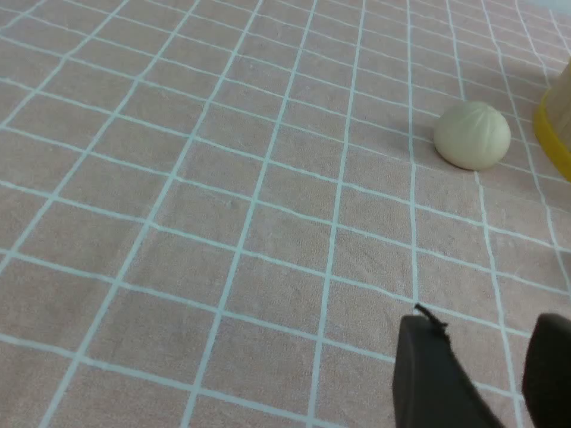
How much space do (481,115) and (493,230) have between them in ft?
0.273

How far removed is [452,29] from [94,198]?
1.504 feet

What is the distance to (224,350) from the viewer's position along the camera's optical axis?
23.7 cm

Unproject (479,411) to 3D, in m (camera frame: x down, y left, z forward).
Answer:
(0.030, -0.030, 0.083)

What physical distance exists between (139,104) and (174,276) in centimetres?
14.1

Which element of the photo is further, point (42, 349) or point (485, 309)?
point (485, 309)

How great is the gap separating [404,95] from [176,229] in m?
0.256

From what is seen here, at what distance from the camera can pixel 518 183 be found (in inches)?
15.73

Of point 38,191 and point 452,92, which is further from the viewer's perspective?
point 452,92

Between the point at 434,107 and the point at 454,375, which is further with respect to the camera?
the point at 434,107

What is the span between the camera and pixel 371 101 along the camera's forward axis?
1.415 feet

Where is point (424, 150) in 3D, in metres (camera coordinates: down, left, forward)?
(-0.047, -0.103, 0.399)

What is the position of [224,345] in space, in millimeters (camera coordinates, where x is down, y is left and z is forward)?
(59, 27, 239)

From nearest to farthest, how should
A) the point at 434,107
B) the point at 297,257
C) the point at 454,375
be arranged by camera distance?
the point at 454,375, the point at 297,257, the point at 434,107

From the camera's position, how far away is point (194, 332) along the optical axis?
239 millimetres

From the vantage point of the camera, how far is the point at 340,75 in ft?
1.473

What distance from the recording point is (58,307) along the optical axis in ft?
0.756

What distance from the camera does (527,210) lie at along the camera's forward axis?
37.8cm

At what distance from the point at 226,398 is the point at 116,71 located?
0.245m

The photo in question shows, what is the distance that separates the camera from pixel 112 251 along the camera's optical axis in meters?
0.259

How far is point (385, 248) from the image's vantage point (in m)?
0.312

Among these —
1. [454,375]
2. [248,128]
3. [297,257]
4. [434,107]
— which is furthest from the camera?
[434,107]

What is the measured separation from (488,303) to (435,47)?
323mm
